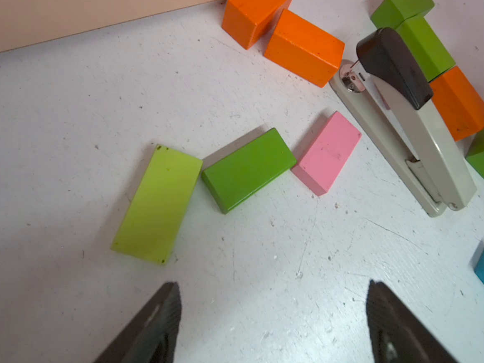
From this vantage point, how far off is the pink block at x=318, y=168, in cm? 20.1 centimeters
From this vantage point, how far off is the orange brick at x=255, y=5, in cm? 21.5 centimeters
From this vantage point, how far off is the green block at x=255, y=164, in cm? 18.6 centimeters
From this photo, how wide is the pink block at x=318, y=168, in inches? 1.1 inches
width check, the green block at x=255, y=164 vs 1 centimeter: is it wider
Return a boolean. true
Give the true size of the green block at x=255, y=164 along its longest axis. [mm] 60 millimeters
